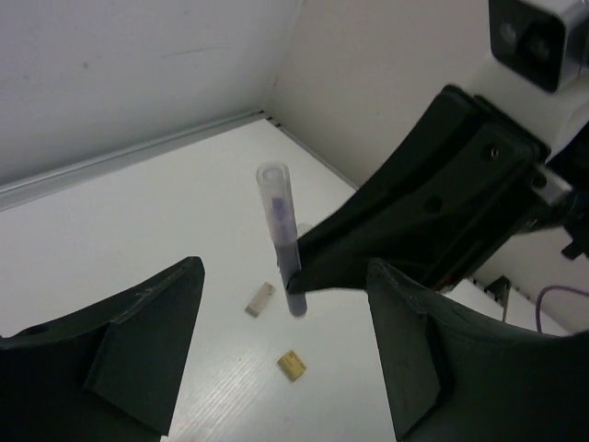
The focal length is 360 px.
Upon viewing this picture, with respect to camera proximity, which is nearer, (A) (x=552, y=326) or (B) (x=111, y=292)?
(B) (x=111, y=292)

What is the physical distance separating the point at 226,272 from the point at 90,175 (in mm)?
265

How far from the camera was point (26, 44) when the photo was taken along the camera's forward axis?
418mm

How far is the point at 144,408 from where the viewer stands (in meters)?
0.095

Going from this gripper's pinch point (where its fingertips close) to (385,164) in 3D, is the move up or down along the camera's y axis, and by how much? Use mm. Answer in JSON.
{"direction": "up", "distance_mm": 48}

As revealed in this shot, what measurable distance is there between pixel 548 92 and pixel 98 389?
0.642ft

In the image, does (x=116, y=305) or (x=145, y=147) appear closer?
(x=116, y=305)

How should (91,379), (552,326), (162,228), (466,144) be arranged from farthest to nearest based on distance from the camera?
(552,326)
(162,228)
(466,144)
(91,379)

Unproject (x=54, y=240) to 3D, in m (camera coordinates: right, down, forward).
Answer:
(-0.304, 0.019, 0.447)

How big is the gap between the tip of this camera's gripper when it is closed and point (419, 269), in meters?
0.084

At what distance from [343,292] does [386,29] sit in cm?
54.7

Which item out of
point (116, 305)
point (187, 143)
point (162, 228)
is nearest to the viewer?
point (116, 305)

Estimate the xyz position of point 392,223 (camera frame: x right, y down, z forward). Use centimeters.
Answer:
(4.6, -0.1, 17.3)

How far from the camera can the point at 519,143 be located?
0.152 metres

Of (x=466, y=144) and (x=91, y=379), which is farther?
(x=466, y=144)

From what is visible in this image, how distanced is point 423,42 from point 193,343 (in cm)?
69.6

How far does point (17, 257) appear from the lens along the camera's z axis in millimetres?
415

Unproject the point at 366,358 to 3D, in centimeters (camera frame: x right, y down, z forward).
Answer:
(10.4, 19.7, 53.2)

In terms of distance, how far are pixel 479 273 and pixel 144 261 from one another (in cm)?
76.1

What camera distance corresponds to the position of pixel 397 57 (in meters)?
0.756

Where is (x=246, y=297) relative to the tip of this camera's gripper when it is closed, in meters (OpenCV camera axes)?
(-0.067, 0.086, 0.363)

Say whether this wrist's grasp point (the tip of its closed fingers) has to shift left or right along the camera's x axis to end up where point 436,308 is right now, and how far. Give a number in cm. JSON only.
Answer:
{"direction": "right", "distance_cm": 4.1}

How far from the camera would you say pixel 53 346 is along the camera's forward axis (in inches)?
2.39

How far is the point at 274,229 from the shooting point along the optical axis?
15.2cm

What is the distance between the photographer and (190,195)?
23.62 inches

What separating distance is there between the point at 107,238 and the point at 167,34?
336 millimetres

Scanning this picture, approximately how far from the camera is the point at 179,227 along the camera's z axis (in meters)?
0.545
